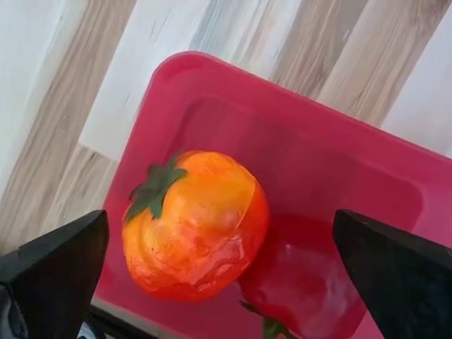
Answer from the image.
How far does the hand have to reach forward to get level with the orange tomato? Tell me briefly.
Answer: The orange tomato: 0.5 in.
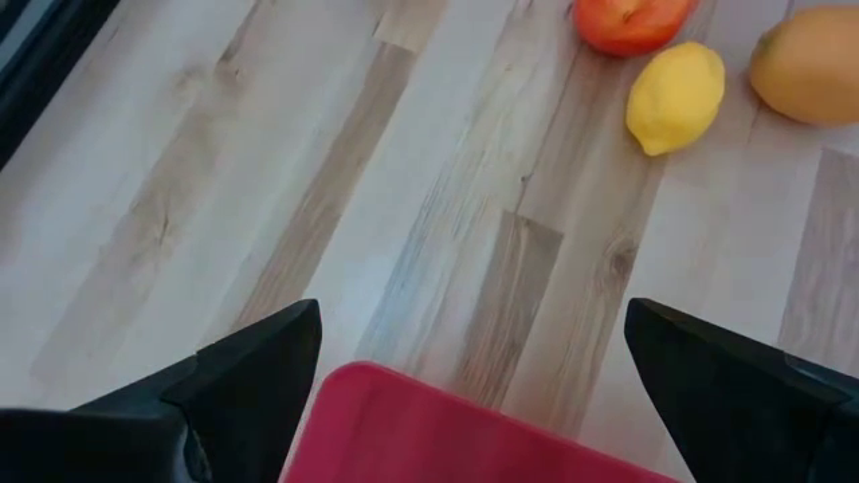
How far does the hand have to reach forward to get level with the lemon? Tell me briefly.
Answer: The lemon: 6.3 in.
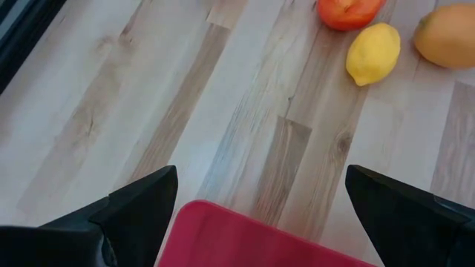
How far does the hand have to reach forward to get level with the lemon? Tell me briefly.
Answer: The lemon: 6.3 in.
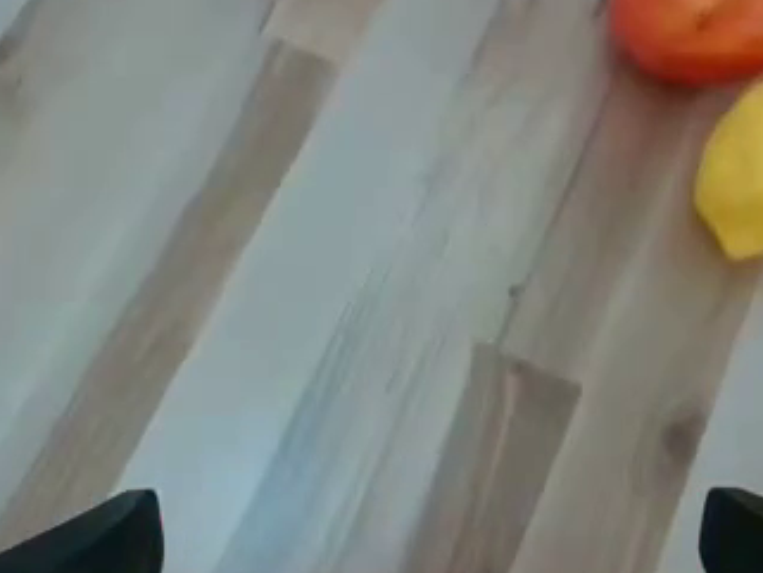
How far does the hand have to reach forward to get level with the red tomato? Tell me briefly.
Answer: The red tomato: 7.4 in.
